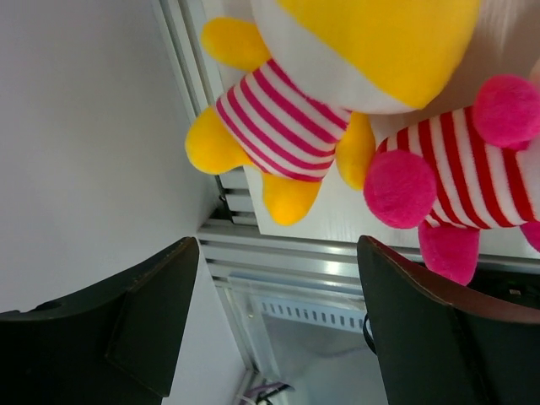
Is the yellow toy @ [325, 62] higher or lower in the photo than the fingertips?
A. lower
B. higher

B

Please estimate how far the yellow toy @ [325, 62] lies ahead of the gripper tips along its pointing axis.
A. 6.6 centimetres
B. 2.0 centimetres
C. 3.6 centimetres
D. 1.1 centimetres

A

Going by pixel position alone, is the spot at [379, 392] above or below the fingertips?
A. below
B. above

A

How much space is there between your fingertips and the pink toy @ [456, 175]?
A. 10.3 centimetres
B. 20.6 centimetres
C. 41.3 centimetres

A

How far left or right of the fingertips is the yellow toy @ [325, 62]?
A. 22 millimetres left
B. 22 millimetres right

B

